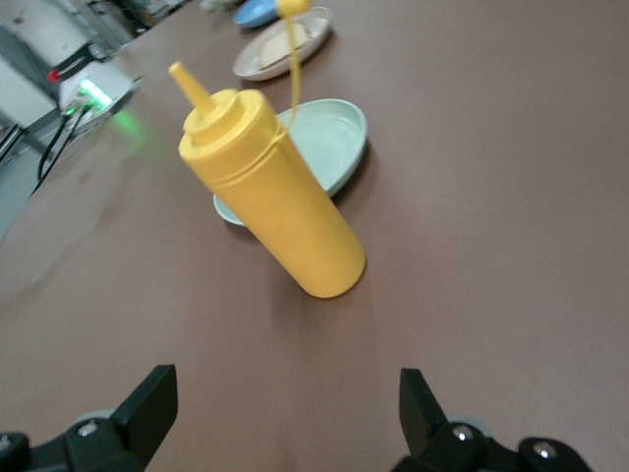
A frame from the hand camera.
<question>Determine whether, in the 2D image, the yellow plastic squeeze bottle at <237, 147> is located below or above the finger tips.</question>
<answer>Above</answer>
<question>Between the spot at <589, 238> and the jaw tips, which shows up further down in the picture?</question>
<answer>The jaw tips</answer>
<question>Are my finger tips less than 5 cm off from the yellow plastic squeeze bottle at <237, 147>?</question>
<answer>No</answer>
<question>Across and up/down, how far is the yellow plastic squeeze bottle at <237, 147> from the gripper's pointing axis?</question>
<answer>Left 3.2 cm, then up 10.4 cm</answer>
